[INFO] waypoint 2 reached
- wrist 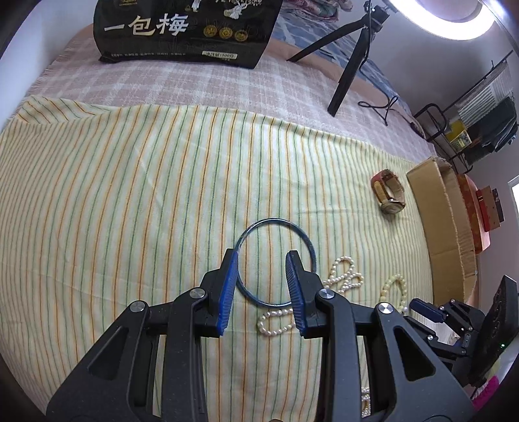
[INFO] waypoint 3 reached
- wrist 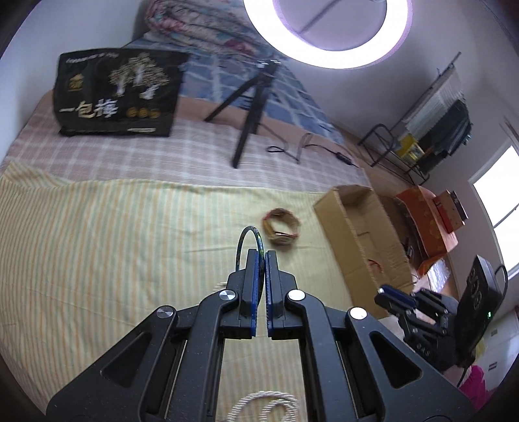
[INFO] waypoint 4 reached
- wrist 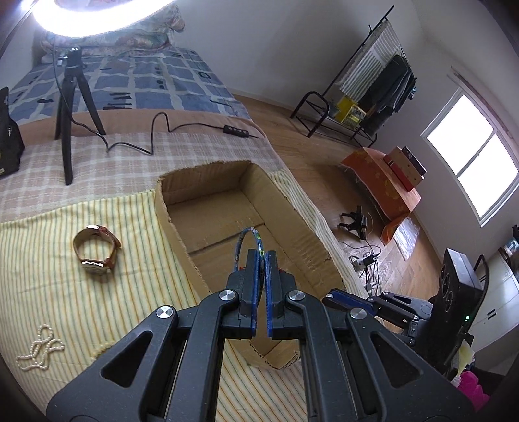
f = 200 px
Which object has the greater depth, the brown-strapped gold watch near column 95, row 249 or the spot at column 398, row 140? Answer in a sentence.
Of the pair the brown-strapped gold watch near column 95, row 249 and the spot at column 398, row 140, the one farther out is the spot at column 398, row 140.

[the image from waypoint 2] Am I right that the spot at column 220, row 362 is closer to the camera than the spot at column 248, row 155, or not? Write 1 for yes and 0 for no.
1

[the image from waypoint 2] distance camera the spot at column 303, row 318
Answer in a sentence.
In camera coordinates, the spot at column 303, row 318 has a depth of 7 centimeters.

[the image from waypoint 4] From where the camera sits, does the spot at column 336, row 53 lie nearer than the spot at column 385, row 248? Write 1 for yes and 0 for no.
0

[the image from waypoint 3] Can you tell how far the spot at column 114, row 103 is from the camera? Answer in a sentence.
The camera sees the spot at column 114, row 103 at a depth of 22 centimeters.

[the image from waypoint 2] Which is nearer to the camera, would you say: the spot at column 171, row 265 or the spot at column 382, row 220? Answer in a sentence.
Of the spot at column 171, row 265 and the spot at column 382, row 220, the shallower in depth is the spot at column 171, row 265.

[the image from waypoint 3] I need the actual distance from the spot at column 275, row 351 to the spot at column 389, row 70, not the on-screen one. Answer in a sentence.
The distance separating the spot at column 275, row 351 and the spot at column 389, row 70 is roughly 221 centimeters.

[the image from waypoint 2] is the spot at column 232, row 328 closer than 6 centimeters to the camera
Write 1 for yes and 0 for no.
0

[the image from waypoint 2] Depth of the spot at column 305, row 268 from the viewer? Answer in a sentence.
The estimated depth of the spot at column 305, row 268 from the camera is 15 centimeters.

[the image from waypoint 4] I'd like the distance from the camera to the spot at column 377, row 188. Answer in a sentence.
The depth at the spot at column 377, row 188 is 138 centimeters.

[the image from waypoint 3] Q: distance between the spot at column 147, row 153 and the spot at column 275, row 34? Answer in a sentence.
Taking depth into account, the spot at column 147, row 153 and the spot at column 275, row 34 are 27 centimeters apart.

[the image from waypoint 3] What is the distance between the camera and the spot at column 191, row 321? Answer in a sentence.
The spot at column 191, row 321 has a depth from the camera of 6 centimeters.

